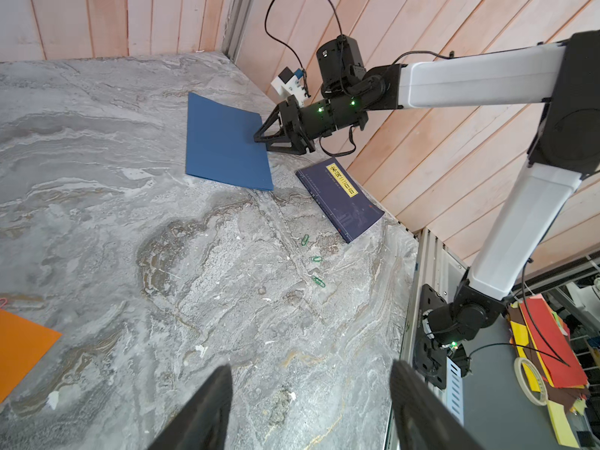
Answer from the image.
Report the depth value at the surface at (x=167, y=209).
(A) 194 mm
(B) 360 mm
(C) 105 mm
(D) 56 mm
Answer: B
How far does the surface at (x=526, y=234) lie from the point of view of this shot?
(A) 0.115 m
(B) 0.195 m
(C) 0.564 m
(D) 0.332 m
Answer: D
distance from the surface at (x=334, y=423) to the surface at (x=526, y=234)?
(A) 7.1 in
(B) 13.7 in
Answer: B
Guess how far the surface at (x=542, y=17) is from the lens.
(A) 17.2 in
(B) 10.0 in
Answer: A
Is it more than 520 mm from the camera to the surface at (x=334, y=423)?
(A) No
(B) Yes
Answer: A
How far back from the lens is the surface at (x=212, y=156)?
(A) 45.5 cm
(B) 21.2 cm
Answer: A
